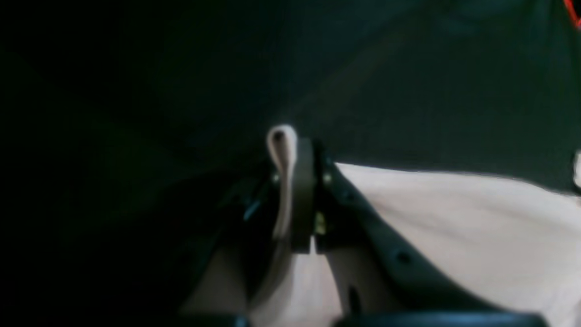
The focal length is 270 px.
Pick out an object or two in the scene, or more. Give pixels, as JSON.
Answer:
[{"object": "T-shirt", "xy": [469, 221]}]

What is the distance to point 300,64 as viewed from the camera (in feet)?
0.627

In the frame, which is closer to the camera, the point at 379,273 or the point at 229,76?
the point at 379,273

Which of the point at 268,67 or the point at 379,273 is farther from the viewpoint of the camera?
the point at 268,67

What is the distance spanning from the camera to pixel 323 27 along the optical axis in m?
0.203

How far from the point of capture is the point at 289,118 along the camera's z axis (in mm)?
181

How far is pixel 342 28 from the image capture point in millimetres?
210

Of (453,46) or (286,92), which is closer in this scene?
(286,92)

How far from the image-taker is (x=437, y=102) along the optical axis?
0.232 m

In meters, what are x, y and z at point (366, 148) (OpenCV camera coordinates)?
(0.056, -0.011, 0.198)

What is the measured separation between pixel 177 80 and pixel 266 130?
0.060 m

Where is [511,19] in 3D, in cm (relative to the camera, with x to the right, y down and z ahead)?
(24.8, -16.2, 29.6)

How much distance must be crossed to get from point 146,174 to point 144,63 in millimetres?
64

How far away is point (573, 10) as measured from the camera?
349 mm

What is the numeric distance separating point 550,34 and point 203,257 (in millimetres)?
461

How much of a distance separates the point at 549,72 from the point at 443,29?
0.169 meters

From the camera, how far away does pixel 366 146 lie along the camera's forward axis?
0.650 feet

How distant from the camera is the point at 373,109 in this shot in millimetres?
207
